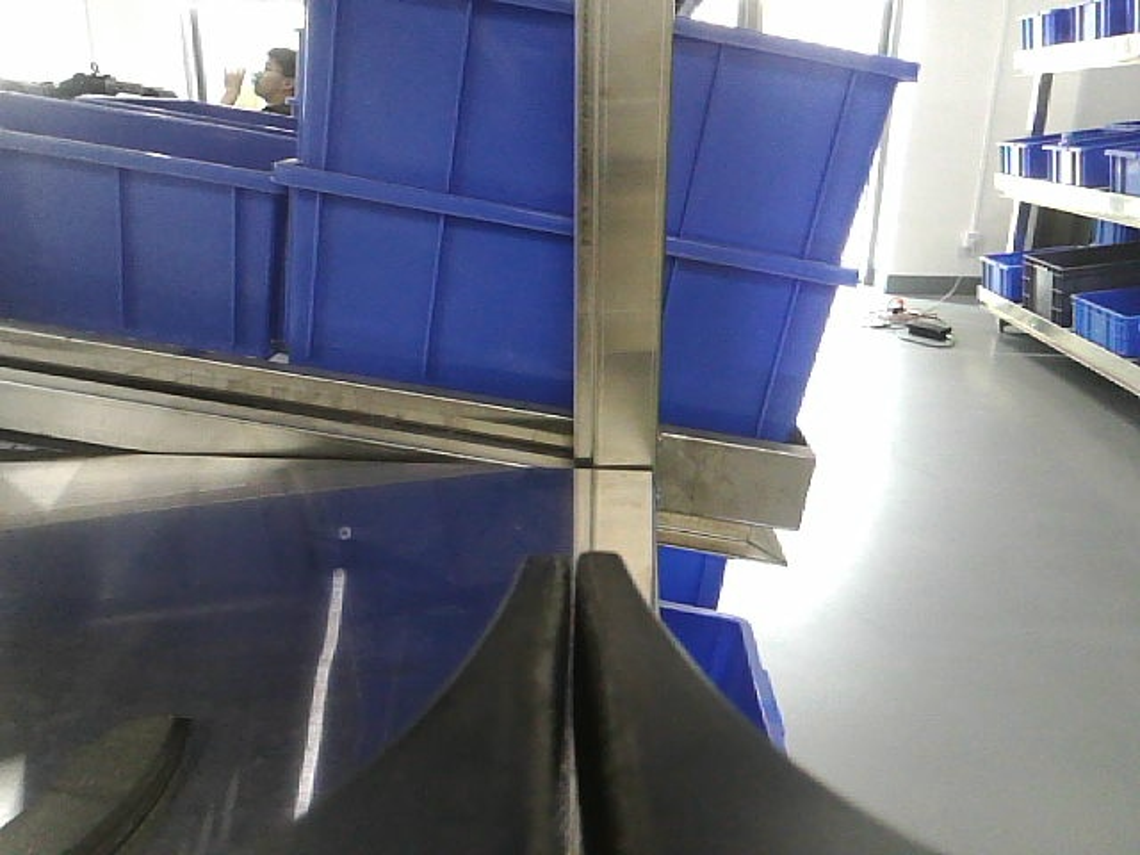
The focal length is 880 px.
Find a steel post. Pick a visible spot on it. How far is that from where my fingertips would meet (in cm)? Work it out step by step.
Where the fingertips would meet: at (568, 616), depth ≈ 12.0 cm
Steel post: at (622, 268), depth ≈ 63.9 cm
Forward = object depth − fingertip depth = 63.9 − 12.0 = 51.9 cm
Right of the fingertips ≈ 3.9 cm
Down from the fingertips ≈ -12.5 cm
Straight-line distance = √(forward² + right² + down²) = √(51.9² + 3.9² + (-12.5)²) = 53.5 cm
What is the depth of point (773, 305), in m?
0.743
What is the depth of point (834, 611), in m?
2.256
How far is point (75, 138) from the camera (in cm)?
93.0
